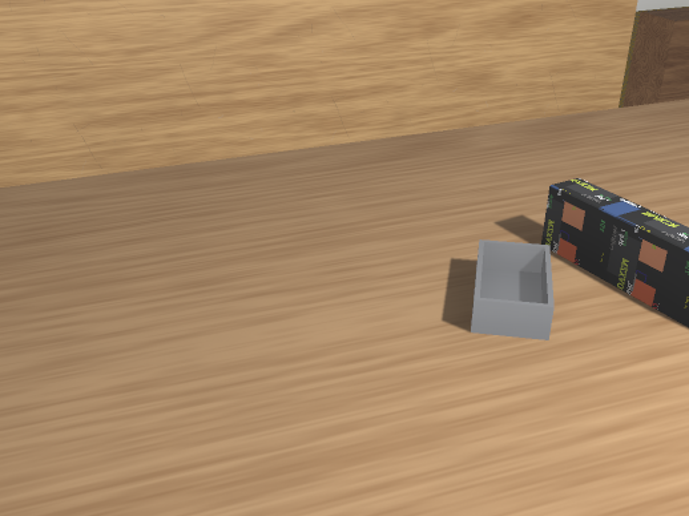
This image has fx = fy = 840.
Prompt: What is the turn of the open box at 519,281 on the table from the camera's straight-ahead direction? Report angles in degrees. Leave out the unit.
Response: 10

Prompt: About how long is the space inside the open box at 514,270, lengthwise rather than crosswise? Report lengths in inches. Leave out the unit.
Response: 2.8

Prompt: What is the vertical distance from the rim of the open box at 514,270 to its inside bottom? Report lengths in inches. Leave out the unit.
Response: 0.7

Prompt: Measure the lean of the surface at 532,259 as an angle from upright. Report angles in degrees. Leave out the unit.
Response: 0

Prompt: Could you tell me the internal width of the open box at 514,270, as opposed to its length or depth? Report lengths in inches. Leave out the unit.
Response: 1.4

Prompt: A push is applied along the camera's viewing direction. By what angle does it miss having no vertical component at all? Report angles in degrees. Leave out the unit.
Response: 27

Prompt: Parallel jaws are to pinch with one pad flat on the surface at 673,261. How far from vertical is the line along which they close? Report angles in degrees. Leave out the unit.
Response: 90

